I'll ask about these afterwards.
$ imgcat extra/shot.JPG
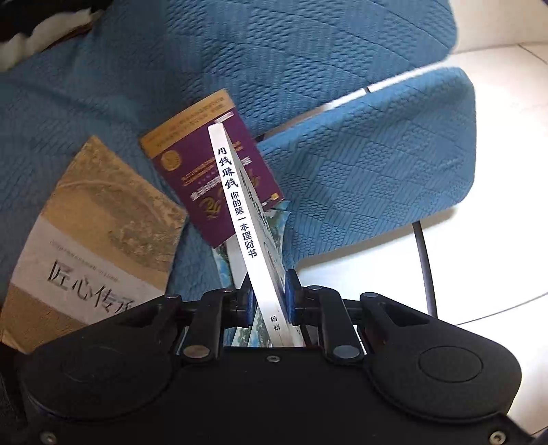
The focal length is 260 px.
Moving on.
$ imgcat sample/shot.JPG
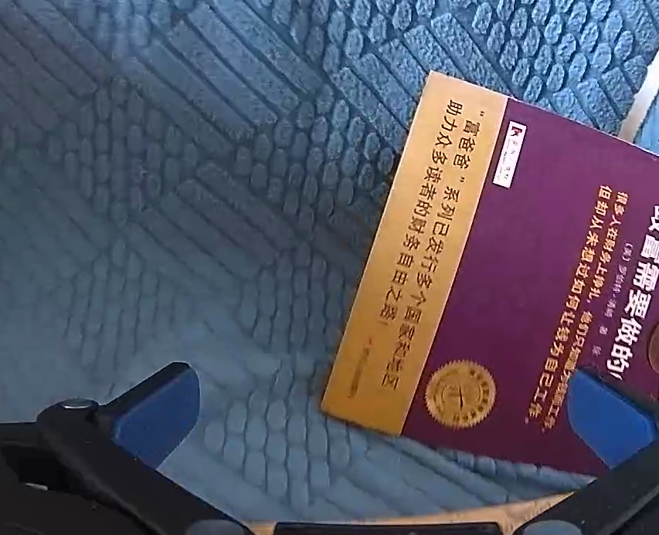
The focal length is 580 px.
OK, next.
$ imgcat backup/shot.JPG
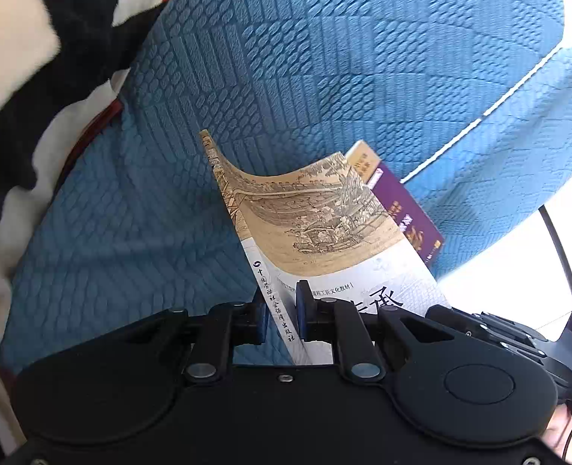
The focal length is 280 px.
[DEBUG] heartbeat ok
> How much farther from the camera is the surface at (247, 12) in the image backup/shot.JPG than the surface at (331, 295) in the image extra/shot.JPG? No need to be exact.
9 centimetres
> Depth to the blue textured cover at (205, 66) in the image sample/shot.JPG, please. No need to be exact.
24 centimetres
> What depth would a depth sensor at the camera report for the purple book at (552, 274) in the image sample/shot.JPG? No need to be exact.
23 centimetres
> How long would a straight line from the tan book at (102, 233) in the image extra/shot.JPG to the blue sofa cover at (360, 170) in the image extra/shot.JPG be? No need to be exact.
44 centimetres
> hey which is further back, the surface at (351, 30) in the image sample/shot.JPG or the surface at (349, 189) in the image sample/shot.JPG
the surface at (349, 189) in the image sample/shot.JPG
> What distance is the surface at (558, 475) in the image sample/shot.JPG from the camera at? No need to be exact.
24 centimetres
